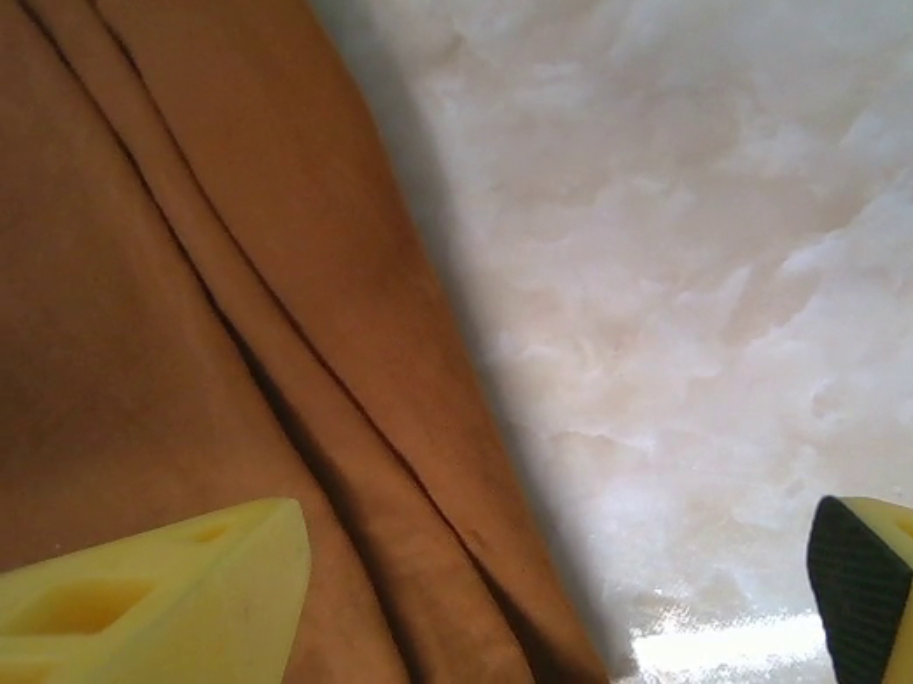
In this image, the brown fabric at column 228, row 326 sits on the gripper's left.
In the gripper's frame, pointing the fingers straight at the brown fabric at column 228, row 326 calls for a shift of 10cm to the left and 3cm down.
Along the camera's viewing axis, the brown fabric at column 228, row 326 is 21cm out.
